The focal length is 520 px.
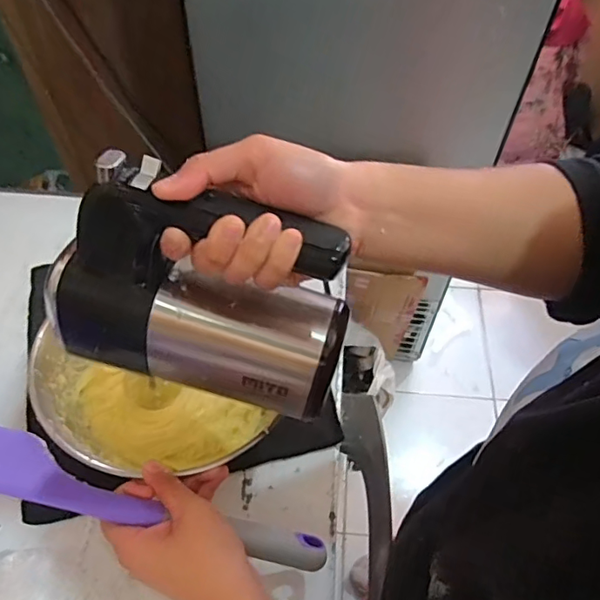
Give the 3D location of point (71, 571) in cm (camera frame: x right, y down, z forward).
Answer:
(-18.5, 22.3, 40.0)

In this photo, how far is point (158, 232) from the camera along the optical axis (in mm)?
305

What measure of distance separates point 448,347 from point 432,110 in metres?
0.632

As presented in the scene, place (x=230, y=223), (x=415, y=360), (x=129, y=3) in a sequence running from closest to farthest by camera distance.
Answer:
1. (x=230, y=223)
2. (x=129, y=3)
3. (x=415, y=360)

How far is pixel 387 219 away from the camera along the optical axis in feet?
1.057

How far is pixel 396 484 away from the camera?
1.385 metres

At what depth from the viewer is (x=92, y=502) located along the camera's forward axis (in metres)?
0.327

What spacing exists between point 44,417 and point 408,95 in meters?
0.895

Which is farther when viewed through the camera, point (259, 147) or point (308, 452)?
point (308, 452)

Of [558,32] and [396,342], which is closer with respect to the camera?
[396,342]

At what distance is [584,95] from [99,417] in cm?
199.7

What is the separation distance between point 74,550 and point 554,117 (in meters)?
1.838

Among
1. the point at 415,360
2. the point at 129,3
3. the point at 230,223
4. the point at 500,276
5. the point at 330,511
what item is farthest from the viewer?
the point at 415,360

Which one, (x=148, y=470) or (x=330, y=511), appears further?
(x=330, y=511)

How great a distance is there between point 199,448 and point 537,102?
1.739 meters

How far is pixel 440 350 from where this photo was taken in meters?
1.431

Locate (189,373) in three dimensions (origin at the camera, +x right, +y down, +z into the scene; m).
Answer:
(-0.075, 0.053, 0.354)

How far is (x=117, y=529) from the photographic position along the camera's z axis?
323 mm

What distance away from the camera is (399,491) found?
1.374 m

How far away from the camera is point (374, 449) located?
0.494 metres

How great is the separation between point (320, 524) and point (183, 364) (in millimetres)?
197

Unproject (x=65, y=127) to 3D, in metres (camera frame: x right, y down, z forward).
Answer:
(-0.567, -0.405, 1.326)

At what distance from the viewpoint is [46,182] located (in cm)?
133.5
